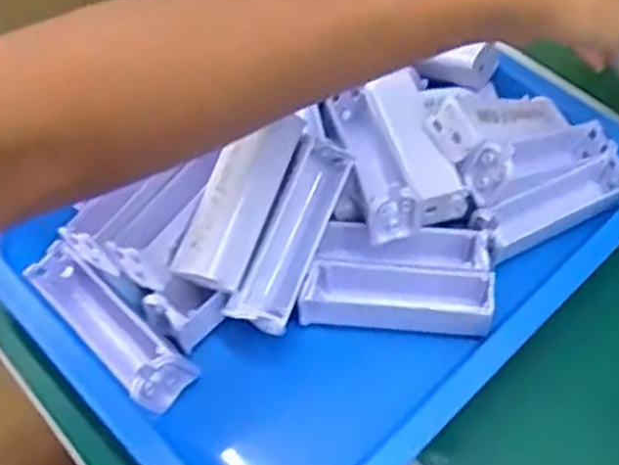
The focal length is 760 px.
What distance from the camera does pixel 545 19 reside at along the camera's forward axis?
364 millimetres

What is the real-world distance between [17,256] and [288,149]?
6.10 inches

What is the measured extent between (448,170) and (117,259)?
180mm

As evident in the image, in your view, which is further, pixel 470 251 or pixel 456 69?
pixel 456 69

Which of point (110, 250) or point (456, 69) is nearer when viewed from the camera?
point (110, 250)

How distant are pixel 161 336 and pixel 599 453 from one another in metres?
0.235

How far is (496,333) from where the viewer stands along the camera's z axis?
0.383 metres

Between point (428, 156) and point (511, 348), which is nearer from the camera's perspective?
point (511, 348)

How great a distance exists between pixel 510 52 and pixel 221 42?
0.267 meters

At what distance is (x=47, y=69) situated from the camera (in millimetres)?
291

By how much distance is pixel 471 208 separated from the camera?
426 millimetres

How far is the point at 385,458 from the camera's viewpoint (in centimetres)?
35.0

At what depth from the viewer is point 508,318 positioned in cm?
38.7

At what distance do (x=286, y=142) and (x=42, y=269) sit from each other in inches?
5.73

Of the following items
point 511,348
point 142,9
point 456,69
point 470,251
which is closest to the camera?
point 142,9

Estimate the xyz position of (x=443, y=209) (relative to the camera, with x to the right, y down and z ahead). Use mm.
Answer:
(76, -13, 422)

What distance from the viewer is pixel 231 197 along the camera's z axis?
39.6 centimetres

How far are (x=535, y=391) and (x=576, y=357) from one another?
0.030m

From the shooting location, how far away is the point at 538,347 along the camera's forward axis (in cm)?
41.2

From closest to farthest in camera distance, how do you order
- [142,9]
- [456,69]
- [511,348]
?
[142,9], [511,348], [456,69]

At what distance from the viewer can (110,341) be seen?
1.455ft

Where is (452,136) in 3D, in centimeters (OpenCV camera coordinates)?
(8.1, -5.4, 42.1)

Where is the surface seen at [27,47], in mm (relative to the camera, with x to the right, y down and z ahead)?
(-101, -68, 297)
